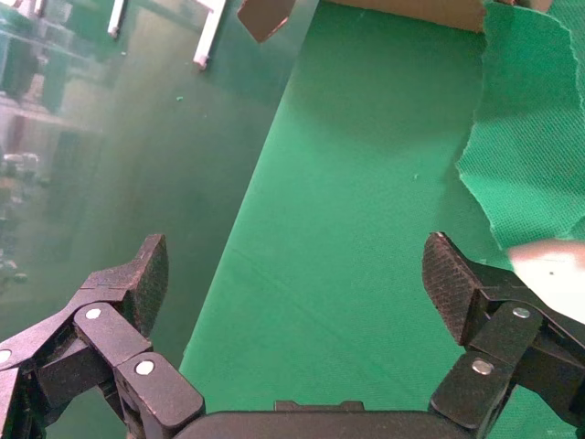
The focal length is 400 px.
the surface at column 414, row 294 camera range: 27 cm
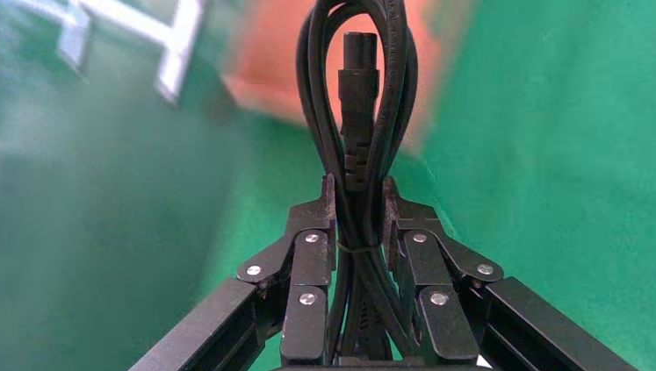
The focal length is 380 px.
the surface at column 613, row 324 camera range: 25 cm
